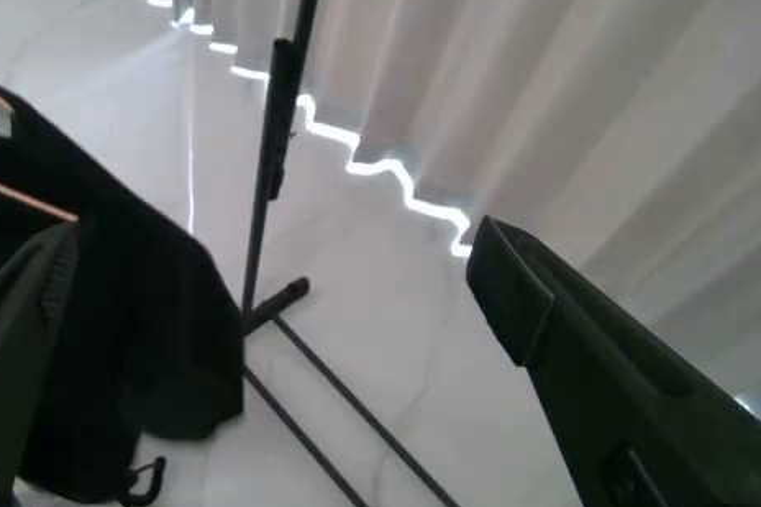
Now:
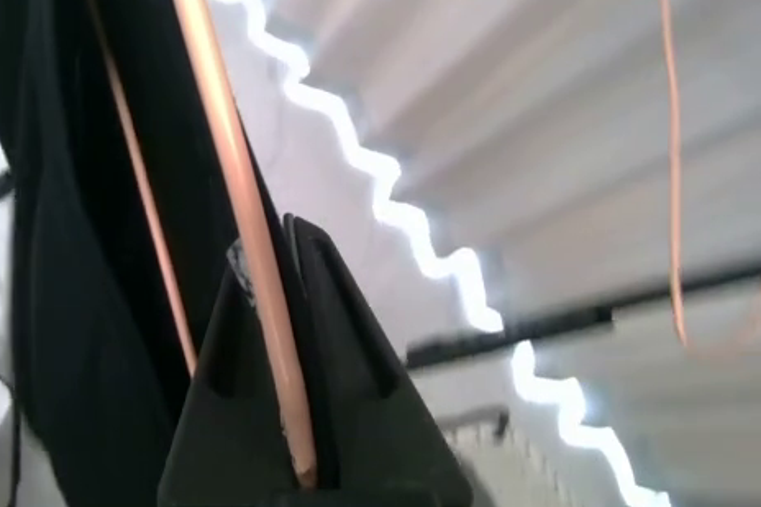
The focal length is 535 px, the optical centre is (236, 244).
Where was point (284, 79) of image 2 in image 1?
[447, 235]
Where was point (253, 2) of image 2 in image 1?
[405, 167]
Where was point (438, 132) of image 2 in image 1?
[641, 270]
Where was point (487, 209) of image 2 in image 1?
[736, 356]
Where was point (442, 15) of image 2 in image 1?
[613, 152]
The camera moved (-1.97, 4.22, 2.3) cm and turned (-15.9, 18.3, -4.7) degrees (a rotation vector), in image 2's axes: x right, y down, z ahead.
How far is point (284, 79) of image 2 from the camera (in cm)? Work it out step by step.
Same point in image 1: (447, 235)
Lens distortion: small
With the camera's turn undone = (447, 235) rotated by (15.9, -18.3, 4.7) degrees = (276, 97)
Parallax in y = 97 − 79 = 18 px
Pixels from centre = 97 − 244 = -147 px
Depth = (focal length × move down − pixels from centre × move ahead) ÷ parallax = (535 × 4.22 − (-147) × 2.3) ÷ 18 = (2257.7 − (-338.1)) ÷ 18 = 2595.8 ÷ 18 = 144.2 cm
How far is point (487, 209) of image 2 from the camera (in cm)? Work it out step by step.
Same point in image 1: (736, 356)
Lens distortion: too large to triangulate
Estimated depth ≈ 132.9 cm
